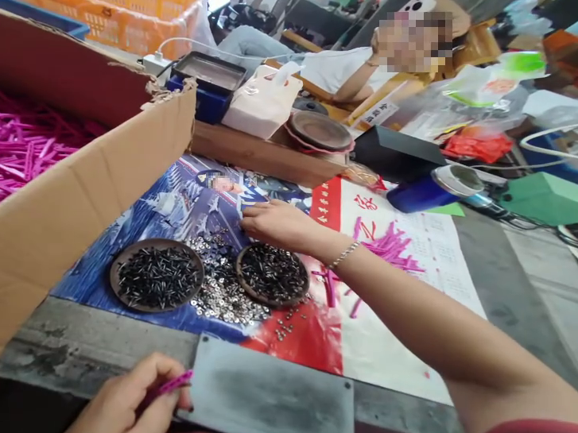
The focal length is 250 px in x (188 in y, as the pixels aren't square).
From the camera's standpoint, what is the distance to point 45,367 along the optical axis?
207mm

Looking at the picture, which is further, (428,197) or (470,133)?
(470,133)

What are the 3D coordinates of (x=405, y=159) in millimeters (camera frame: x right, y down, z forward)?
(230, -166, 634)

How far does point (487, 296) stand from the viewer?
2.097ft

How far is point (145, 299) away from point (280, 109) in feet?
1.27

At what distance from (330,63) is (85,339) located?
1547 mm

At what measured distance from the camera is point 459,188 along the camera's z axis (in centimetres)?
57.4

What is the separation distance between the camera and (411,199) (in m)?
0.65

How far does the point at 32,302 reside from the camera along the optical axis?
0.498 feet

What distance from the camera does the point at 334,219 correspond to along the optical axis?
1.755 ft

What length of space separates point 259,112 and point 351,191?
322 millimetres

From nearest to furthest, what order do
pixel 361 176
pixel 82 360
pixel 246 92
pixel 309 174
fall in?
pixel 82 360 < pixel 246 92 < pixel 309 174 < pixel 361 176

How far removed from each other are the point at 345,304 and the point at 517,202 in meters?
0.68

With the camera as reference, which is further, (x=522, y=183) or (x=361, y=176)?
(x=522, y=183)

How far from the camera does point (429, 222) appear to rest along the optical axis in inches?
26.97

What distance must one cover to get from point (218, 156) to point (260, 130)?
0.11 metres

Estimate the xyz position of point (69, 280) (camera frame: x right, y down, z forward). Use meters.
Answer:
(-0.259, 0.107, 0.247)

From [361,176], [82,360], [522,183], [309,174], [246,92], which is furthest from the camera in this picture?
[522,183]

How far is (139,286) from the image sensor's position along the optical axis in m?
0.28

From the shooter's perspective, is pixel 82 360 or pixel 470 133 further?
pixel 470 133

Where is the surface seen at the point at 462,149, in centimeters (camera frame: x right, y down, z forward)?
(46.1, -26.2, 89.4)

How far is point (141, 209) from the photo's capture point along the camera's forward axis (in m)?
0.34

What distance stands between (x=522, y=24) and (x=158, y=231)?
2.06m
